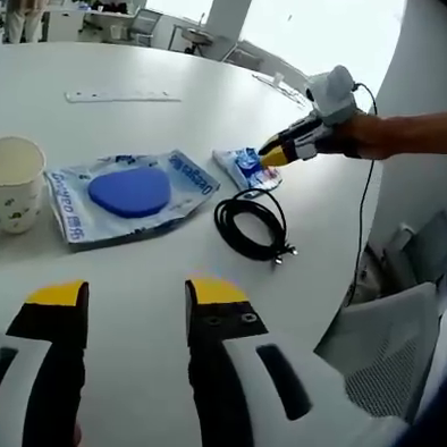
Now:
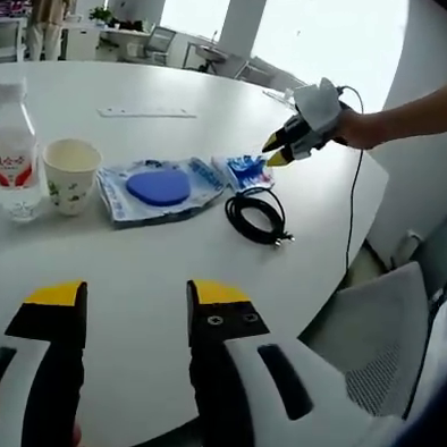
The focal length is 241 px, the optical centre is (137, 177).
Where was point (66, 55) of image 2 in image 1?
[47, 37]
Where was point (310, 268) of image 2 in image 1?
[312, 286]
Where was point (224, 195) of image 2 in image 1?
[212, 200]
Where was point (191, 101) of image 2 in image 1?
[174, 84]
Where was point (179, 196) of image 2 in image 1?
[157, 204]
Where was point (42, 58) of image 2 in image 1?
[22, 41]
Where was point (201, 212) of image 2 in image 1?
[183, 224]
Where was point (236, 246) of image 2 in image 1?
[228, 263]
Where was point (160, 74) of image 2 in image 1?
[142, 55]
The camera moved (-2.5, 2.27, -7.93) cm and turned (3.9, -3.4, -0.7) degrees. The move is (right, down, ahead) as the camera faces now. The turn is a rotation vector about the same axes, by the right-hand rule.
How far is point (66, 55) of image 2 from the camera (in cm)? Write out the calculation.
In image 1: (47, 37)
Lens distortion: too large to triangulate
Estimated depth ≈ 276.0 cm
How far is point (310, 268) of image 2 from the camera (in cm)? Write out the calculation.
In image 1: (312, 286)
Lens distortion: too large to triangulate
Estimated depth ≈ 29.8 cm
